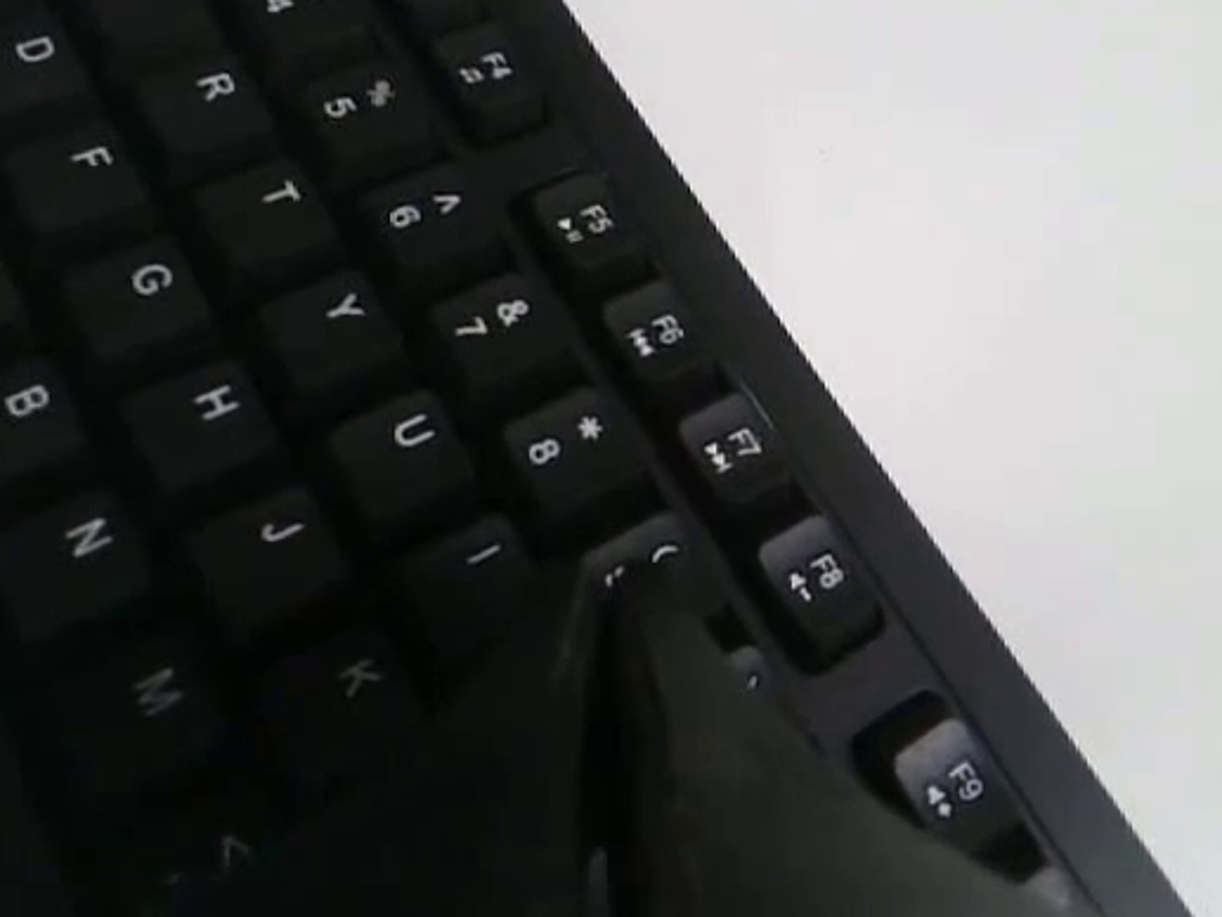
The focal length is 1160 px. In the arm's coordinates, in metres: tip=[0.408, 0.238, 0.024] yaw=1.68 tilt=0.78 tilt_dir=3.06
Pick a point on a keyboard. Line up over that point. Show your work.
Keyboard: pixel (287, 306)
Going straight down, the gripper lands at: (575, 726)
Offset right in the image ≈ -0.038 m
Offset up in the image ≈ 0.049 m
Image right, in the arm's axes = (cos(yaw), sin(yaw)) = (cos(1.68), sin(1.68)) = (-0.109, 0.994)
Image up, in the arm's axes = (-sin(yaw), cos(yaw)) = (-0.994, -0.109)
Move = offset right × image right + offset up × image up = -0.038 × (-0.109, 0.994) + 0.049 × (-0.994, -0.109) = (-0.045, -0.043) m
New position = tip + move = (0.408, 0.238) + (-0.045, -0.043) = (0.363, 0.195) m
Length of the move = √((-0.045)² + (-0.043)²) = 0.062 m
Lined up before moving (within 0.02 m)? 0.062 ≥ 0.02, so no
